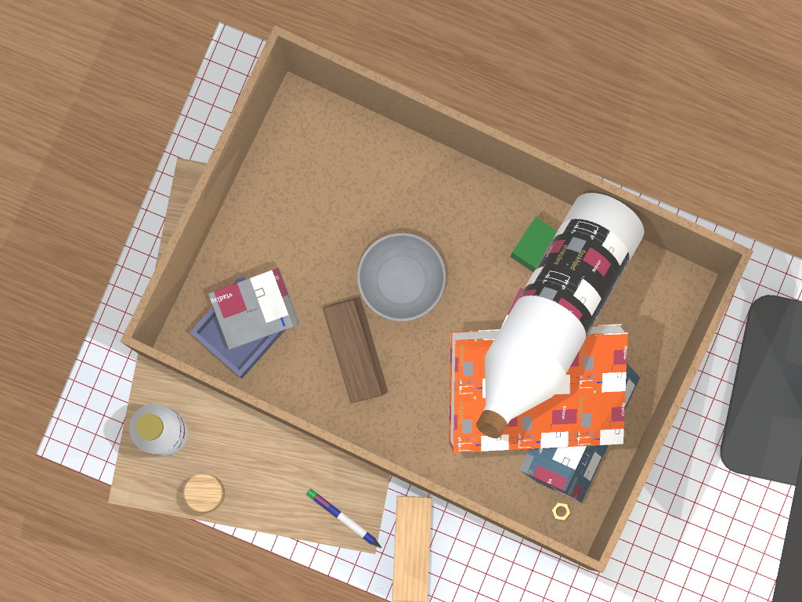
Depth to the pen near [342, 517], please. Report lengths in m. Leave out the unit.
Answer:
2.97
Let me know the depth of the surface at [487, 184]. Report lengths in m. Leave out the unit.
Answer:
3.02
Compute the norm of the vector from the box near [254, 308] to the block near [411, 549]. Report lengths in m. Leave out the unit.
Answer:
0.34
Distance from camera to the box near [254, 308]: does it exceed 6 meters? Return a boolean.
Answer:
False
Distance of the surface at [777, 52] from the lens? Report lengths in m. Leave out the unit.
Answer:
3.65
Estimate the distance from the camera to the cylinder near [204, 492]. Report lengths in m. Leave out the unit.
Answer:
2.93
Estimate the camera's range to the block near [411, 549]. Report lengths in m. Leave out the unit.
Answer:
2.93
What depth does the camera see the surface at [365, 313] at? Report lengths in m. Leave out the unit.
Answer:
3.00
